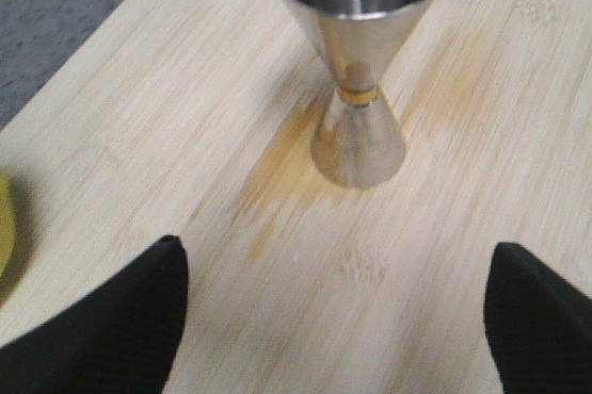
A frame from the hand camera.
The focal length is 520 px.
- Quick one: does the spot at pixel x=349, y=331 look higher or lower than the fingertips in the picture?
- lower
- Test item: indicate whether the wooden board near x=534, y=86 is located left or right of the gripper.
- right
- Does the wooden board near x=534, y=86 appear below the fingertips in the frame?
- no
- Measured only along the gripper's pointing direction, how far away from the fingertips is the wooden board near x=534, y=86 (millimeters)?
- 136 mm
